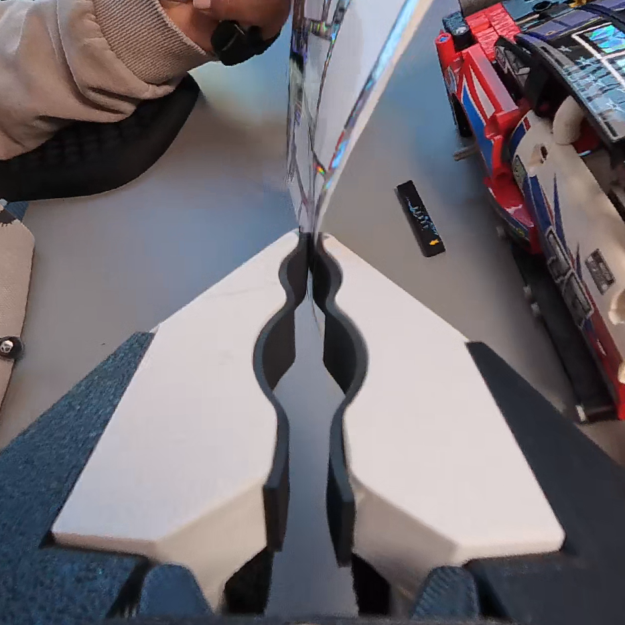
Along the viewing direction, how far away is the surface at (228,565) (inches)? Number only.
2.9

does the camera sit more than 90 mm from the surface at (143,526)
no

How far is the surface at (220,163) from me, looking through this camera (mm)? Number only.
337

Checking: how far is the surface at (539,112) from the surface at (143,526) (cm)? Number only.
17.6

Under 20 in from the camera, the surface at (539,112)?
yes

